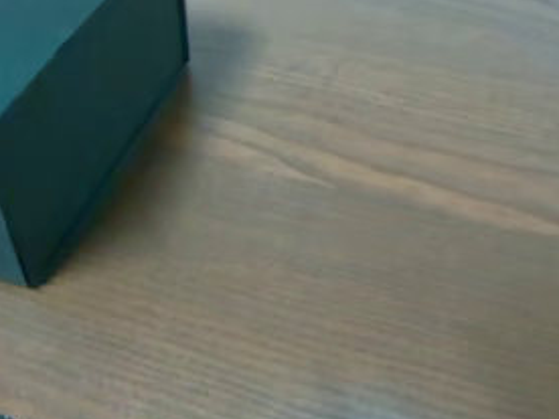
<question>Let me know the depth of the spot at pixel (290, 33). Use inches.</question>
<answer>17.0 in.</answer>
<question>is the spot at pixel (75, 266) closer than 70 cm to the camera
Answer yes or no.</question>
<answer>Yes.</answer>
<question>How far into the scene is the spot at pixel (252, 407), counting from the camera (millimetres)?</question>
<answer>245 mm.</answer>
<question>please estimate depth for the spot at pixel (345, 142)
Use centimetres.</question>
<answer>35.6 cm.</answer>
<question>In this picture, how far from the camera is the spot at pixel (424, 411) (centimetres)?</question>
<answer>24.4 cm.</answer>
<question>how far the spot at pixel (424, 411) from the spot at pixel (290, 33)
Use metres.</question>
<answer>0.273 m.</answer>
